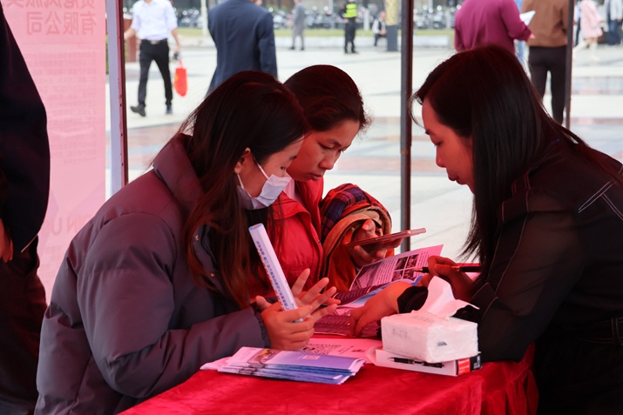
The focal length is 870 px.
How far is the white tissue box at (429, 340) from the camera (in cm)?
153.4
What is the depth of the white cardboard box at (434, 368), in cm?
155.8
